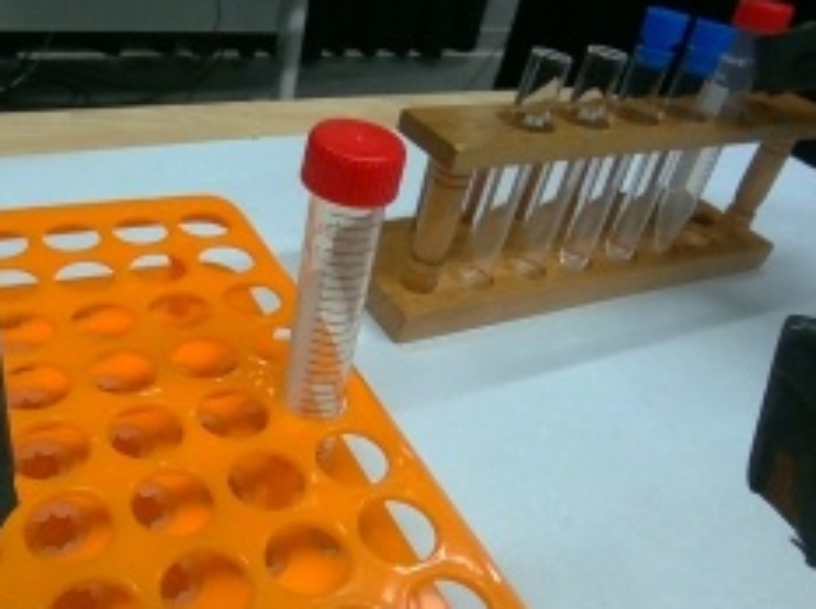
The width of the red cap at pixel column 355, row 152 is 2 cm.
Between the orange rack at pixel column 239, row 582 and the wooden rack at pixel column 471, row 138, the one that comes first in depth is the orange rack.
